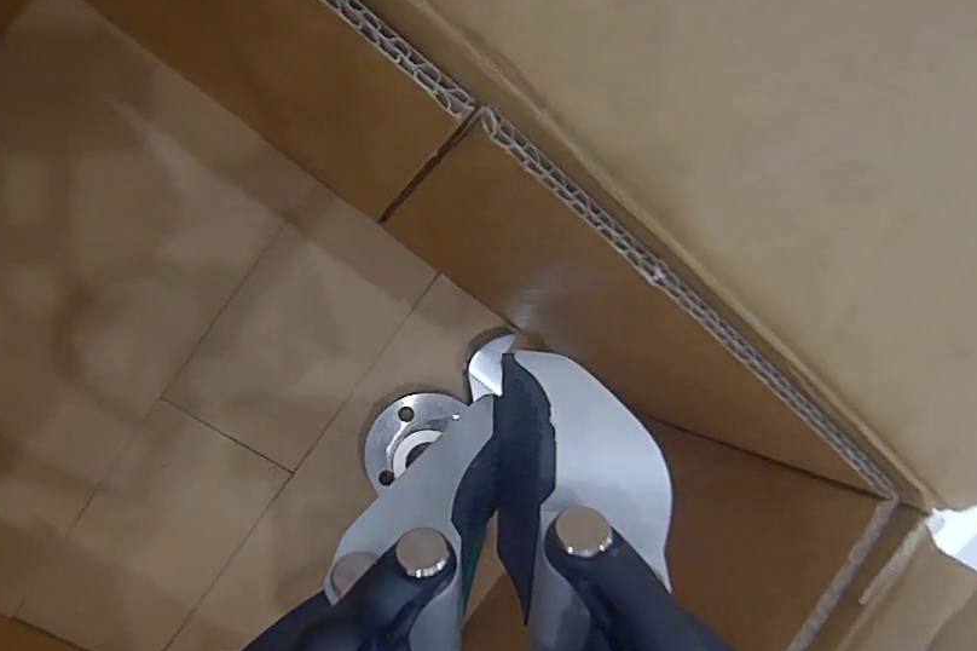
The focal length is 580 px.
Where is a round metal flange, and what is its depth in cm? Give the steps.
Location: (409, 422)
Opposite edges: (365, 469), (440, 393)
Apparent span = sqrt((440 - 365)^2 + (469 - 393)^2) = 107 px
Physical span: about 4.8 cm
Distance = focal length * physical span / apparent span = 580 * 4.8 / 107 = 26.0 cm
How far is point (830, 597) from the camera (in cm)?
15.1
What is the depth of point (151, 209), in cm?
22.5
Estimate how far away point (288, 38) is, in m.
0.122
